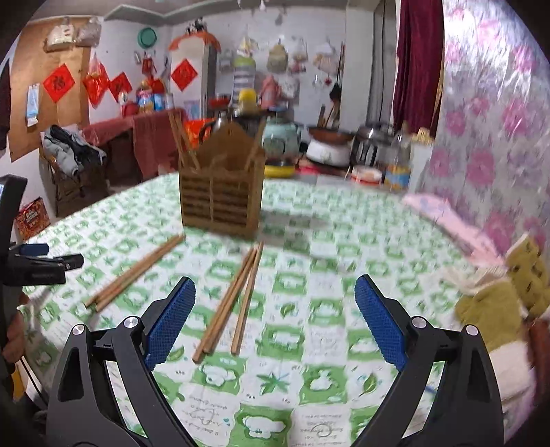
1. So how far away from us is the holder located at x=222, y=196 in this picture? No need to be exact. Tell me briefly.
About 1 ft from the camera.
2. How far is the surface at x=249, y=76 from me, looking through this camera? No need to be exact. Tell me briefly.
I'd say 6 ft.
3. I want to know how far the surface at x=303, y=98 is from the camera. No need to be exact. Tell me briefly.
About 7 ft from the camera.
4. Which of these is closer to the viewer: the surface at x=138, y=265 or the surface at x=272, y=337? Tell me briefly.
Closer: the surface at x=272, y=337
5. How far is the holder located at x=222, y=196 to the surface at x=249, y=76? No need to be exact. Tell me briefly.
approx 7 ft
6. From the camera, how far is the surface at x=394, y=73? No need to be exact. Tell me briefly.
Looks like 5 ft.
